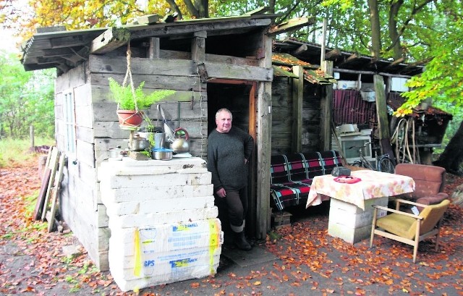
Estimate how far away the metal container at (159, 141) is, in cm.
432.0
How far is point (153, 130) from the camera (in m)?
4.473
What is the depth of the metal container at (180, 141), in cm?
455.9
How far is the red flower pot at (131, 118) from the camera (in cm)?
408.2
